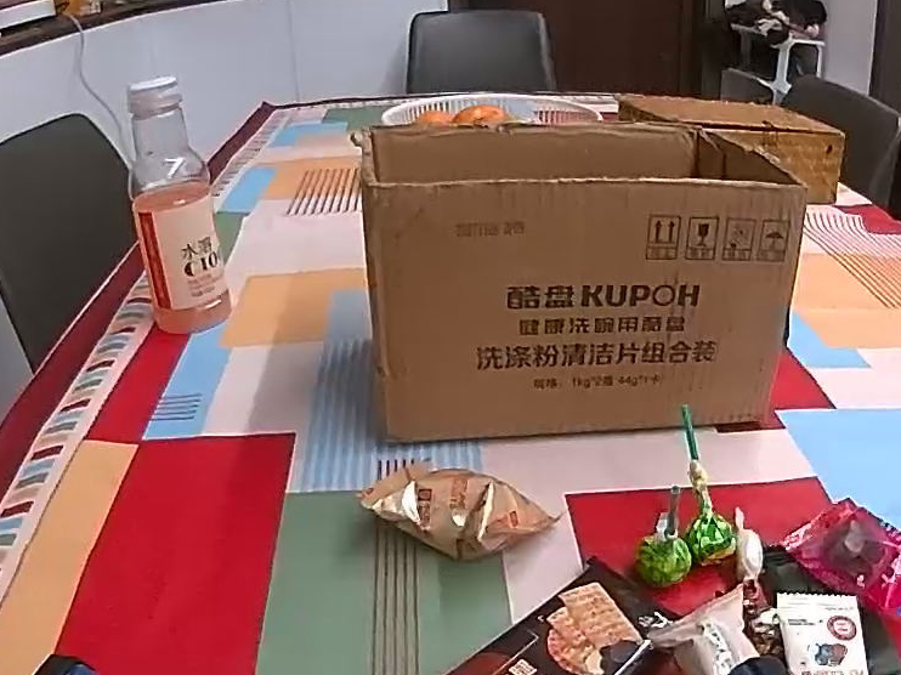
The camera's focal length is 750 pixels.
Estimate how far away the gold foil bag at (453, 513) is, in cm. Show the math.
Physical size ~ 3.9 cm
Endpoints: (435, 547), (476, 473)
Size in pixels = sqrt((476 - 435)**2 + (547 - 473)**2) = 85 px
Distance = focal length * physical size / size in pixels = 750 * 3.9 / 85 = 34.4 cm
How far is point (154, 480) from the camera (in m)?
0.410
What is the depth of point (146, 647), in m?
0.313
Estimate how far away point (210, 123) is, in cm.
207.5
